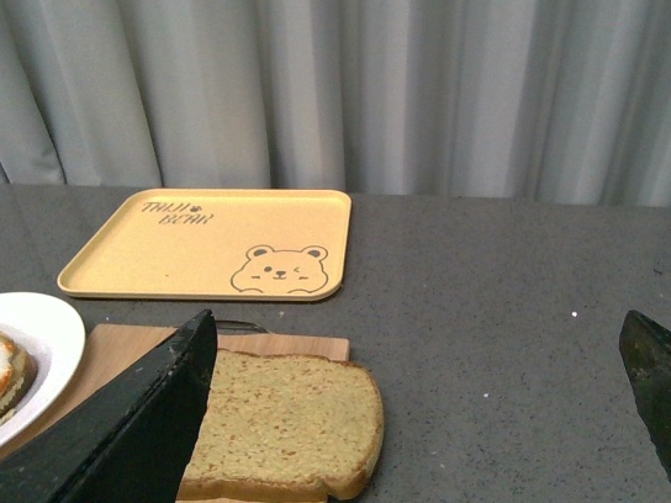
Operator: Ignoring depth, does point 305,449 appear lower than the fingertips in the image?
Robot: yes
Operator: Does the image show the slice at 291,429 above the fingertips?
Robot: no
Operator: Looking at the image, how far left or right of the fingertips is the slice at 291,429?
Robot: left: 0.06m
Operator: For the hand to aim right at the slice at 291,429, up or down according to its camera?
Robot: down
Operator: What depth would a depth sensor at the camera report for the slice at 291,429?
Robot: 0.35m
